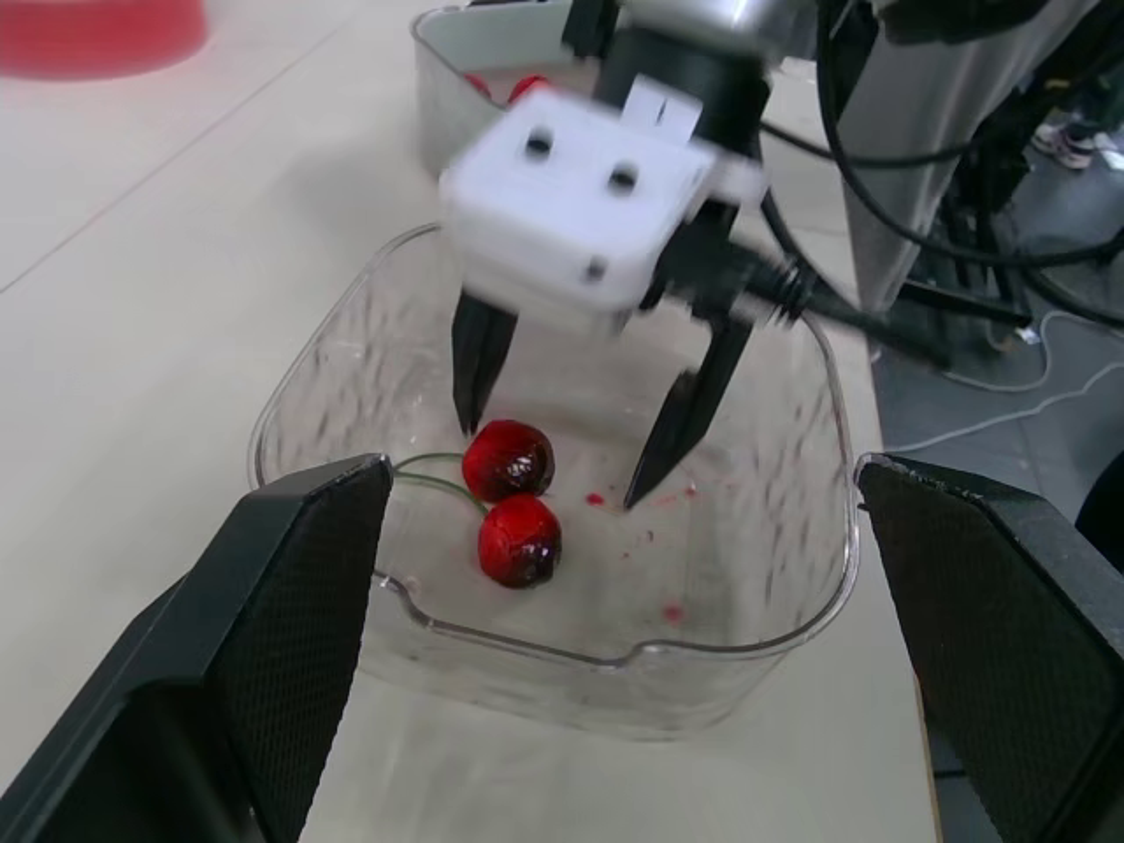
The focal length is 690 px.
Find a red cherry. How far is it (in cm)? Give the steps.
Position in the image: (520, 534)
Endpoints: (519, 496), (519, 587)
Size in the image = 587 - 496 = 91 px
Real size: about 3.0 cm
Depth = focal length * real size / size in the image = 690 * 3.0 / 91 = 22.7 cm
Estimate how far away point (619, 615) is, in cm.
23.4
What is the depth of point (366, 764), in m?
0.193
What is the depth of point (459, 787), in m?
0.193
